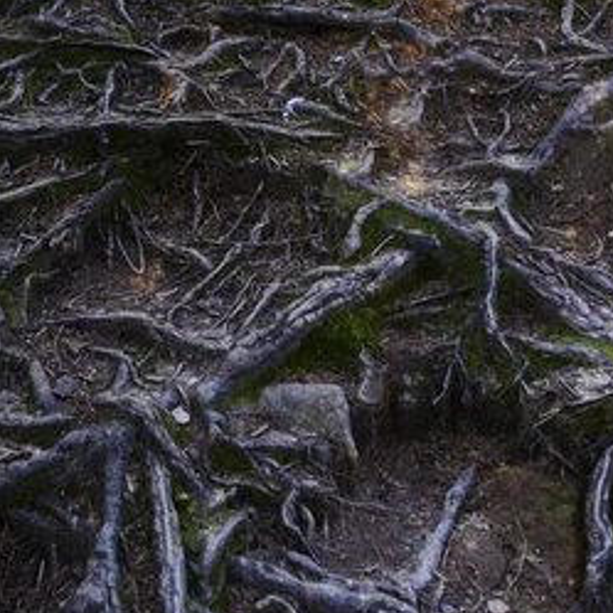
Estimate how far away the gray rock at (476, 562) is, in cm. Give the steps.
Endpoints: (458, 529), (503, 580)
Physical size ≈ 24.4 cm
Size in pixels = √((503 − 458)² + (580 − 529)²) = 68 px
Focal length ≈ 980 px
Depth = focal length × physical size / size in pixels = 980 × 24.4 / 68 = 351.6 cm
